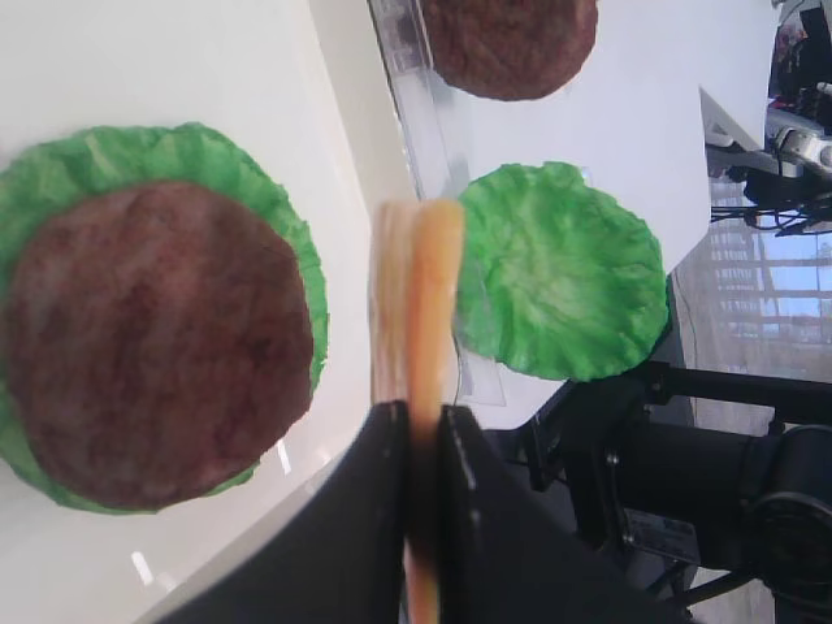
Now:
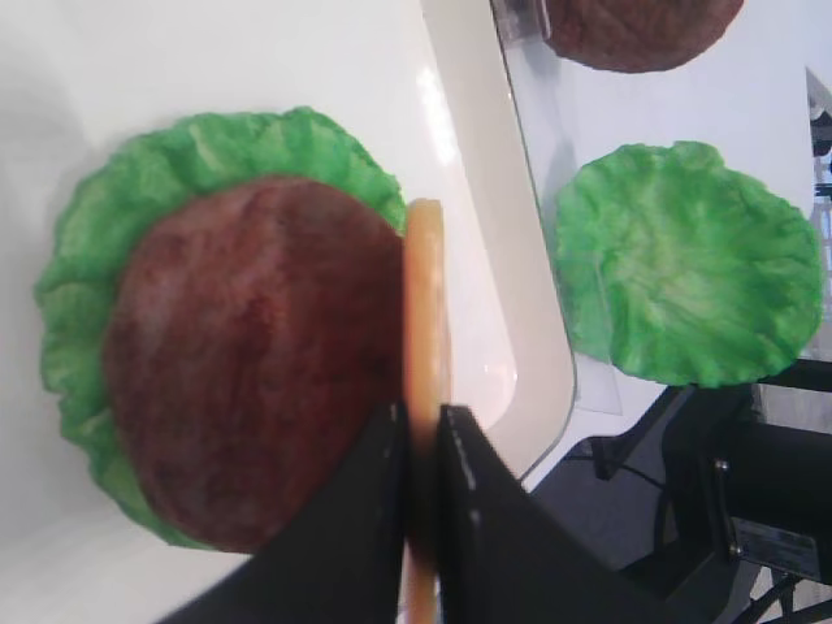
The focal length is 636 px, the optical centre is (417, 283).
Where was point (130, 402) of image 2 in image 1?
[21, 372]
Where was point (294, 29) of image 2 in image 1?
[193, 53]
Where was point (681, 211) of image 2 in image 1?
[552, 223]
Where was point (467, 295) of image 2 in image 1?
[362, 296]
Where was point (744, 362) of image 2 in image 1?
[609, 357]
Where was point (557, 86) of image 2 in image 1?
[452, 111]
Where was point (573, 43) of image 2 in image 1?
[458, 73]
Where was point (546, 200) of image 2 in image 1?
hidden
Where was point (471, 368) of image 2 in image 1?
[365, 362]
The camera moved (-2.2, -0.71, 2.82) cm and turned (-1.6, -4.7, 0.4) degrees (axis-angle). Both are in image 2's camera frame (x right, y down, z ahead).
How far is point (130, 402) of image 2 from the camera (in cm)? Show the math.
Match in image 1: (21, 372)
Lens distortion: small
Without the rotation = (21, 372) rotated by (1.6, 4.7, -0.4) degrees = (92, 353)
Parallax in y = 353 - 402 = -49 px
Pixels from centre = 353 - 283 = 70 px
Depth = (focal length * move down - pixels from centre * move ahead) / parallax = (636 * (-0.71) - 70 * 2.82) / (-49) = (-451.56 - 197.4) / (-49) = -648.96 / (-49) = 13.2 cm
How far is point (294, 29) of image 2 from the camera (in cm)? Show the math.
Match in image 1: (193, 53)
Lens distortion: small
Without the rotation = (193, 53) rotated by (1.6, 4.7, -0.4) degrees = (247, 40)
Parallax in x = 247 - 294 = -47 px
Pixels from centre = 247 - 417 = -170 px
Depth = (focal length * move right - pixels from centre * move ahead) / parallax = (636 * (-2.2) - (-170) * 2.82) / (-47) = (-1399.2 - (-479.4)) / (-47) = -919.8 / (-47) = 19.6 cm
